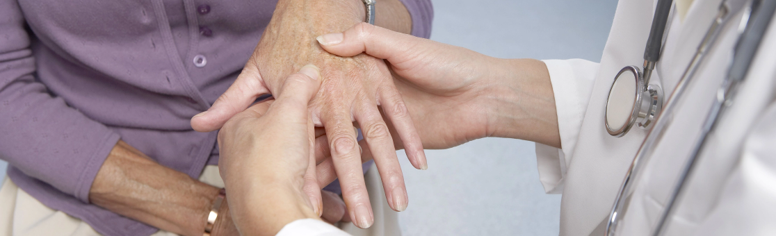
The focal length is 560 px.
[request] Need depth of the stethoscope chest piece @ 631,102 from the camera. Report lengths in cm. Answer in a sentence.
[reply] The stethoscope chest piece @ 631,102 lies at roughly 34.6 cm from the camera.
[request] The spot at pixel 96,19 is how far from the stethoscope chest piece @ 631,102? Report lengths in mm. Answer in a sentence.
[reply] A string stretched from the stethoscope chest piece @ 631,102 to the spot at pixel 96,19 would measure 396 mm.
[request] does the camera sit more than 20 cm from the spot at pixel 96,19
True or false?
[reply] True
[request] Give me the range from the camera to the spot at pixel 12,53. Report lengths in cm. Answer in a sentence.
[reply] The range from the camera to the spot at pixel 12,53 is 44.0 cm.
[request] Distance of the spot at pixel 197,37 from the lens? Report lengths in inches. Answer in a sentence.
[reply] In this image, the depth of the spot at pixel 197,37 is roughly 18.5 in.
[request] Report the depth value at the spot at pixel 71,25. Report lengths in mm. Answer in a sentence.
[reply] Along the camera's viewing axis, the spot at pixel 71,25 is 435 mm out.
